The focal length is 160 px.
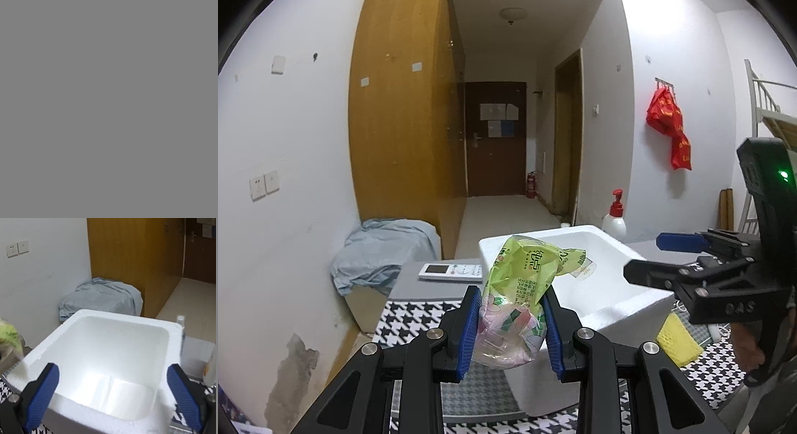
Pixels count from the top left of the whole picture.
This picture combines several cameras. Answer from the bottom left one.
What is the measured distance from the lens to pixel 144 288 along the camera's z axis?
1.377 m

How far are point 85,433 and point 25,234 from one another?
1.175m

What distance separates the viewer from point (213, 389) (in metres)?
0.276

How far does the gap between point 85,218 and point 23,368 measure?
1.532 meters

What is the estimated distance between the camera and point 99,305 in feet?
3.885

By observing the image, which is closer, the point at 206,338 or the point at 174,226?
the point at 206,338

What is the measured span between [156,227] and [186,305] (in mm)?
1323

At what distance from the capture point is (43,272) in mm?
1113

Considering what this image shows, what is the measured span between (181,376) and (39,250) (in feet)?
4.015

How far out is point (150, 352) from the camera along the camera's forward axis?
0.799 ft

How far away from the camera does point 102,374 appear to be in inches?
12.29

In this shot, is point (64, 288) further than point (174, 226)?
No

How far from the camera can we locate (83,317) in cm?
25.7

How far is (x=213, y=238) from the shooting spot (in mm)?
2474

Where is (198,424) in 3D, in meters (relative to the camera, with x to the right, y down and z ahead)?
(0.046, 0.051, 0.061)

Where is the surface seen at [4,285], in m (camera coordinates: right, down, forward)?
(-0.683, -0.262, 0.875)

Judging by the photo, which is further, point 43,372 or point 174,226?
point 174,226
